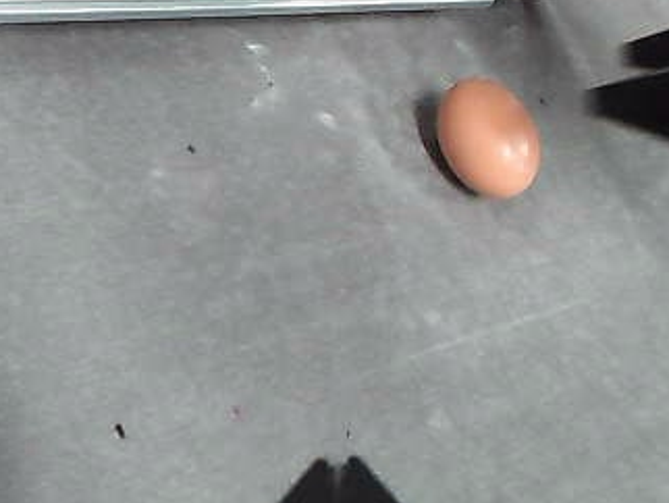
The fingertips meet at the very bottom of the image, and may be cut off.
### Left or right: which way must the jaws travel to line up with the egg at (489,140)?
Right.

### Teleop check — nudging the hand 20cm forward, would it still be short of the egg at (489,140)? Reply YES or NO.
YES.

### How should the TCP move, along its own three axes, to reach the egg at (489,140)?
Right by 6.8cm, then down by 3.2cm, then forward by 32.5cm.

